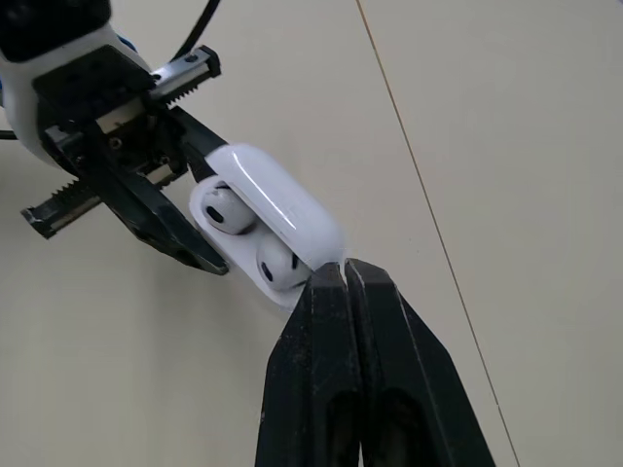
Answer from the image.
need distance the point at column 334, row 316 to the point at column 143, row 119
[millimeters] 135
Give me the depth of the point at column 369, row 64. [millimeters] 406
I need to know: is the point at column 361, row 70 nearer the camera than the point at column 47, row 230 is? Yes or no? no
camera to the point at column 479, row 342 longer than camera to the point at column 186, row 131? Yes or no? yes
